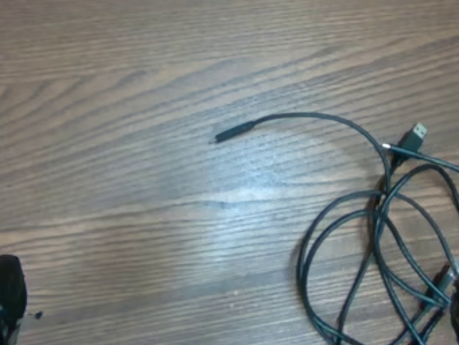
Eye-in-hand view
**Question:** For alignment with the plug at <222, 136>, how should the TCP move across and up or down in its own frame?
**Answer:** left by 2.1 cm; down by 10.6 cm

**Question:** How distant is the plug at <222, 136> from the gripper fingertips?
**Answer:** 29.9 cm

